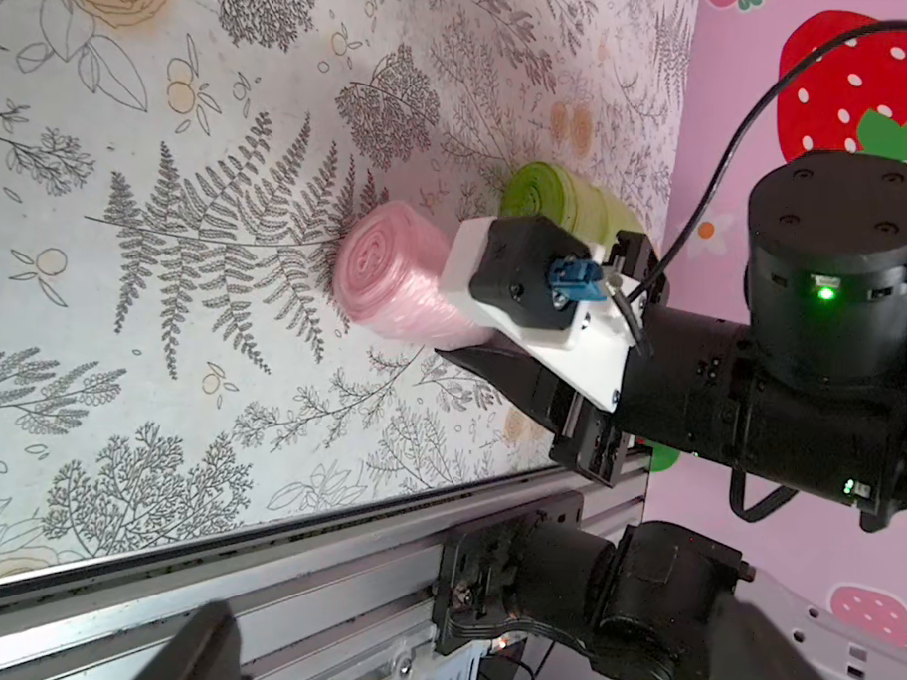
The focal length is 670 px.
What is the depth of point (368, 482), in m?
0.34
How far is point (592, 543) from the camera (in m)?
0.44
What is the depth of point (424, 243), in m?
0.29
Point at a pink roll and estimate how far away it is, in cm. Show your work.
Pixel: (388, 279)
Edge pixels: (369, 213), (426, 346)
Span in the image = sqrt((426 - 369)^2 + (346 - 213)^2) = 145 px
Real span ≈ 6.2 cm
Distance = focal length * real span / span in the image = 670 * 6.2 / 145 = 28.6 cm
